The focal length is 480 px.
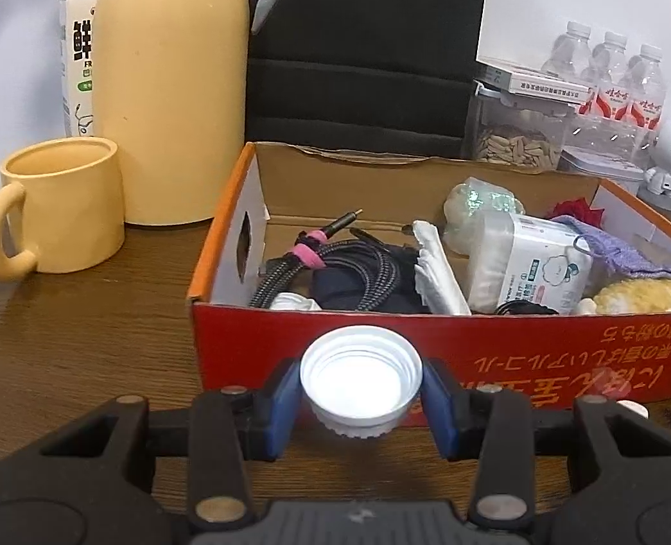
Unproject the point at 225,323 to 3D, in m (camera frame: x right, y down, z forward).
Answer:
(-0.042, 0.020, 0.179)

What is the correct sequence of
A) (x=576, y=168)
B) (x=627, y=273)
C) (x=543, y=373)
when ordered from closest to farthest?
1. (x=543, y=373)
2. (x=627, y=273)
3. (x=576, y=168)

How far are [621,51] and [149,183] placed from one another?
601 mm

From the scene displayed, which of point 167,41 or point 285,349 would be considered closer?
point 285,349

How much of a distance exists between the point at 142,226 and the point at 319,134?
216mm

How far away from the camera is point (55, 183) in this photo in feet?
0.913

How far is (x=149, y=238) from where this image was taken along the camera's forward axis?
36.8cm

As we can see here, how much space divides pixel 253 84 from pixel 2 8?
1.476 feet

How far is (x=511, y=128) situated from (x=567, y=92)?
7.6cm

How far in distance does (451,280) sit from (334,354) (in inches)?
4.19

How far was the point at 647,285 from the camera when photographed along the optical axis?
0.229 meters

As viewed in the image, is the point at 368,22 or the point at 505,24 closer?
the point at 368,22

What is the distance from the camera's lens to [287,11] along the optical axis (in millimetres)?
443

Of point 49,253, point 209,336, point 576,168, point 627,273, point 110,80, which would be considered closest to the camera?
point 209,336

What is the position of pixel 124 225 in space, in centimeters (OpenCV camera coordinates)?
(-18.1, -3.9, 38.3)

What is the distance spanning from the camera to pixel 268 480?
19.2cm

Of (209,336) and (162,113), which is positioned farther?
(162,113)

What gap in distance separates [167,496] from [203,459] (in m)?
0.127

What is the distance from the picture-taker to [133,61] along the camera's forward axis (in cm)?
31.7

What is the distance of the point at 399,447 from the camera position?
0.212 metres

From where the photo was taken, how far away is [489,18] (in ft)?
1.753

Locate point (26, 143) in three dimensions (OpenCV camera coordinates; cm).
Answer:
(-47.7, -19.0, 60.5)

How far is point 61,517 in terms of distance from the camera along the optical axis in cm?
5.3
